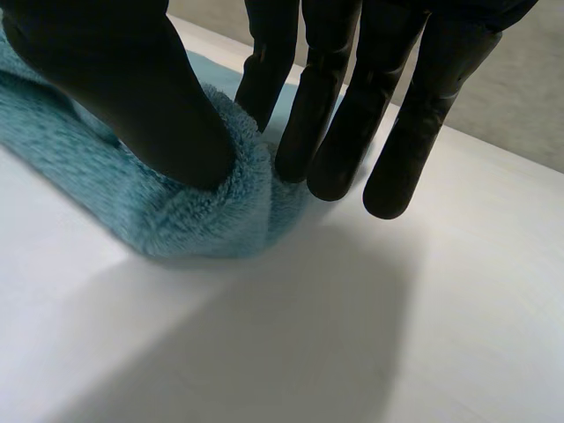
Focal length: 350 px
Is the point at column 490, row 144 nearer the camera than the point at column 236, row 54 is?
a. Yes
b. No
a

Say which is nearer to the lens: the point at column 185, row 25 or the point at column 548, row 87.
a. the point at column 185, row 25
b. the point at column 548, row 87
b

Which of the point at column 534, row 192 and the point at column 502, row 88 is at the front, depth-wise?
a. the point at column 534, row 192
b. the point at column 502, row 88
a

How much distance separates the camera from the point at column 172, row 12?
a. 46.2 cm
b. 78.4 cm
b

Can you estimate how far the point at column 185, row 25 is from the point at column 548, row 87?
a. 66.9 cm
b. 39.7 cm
a

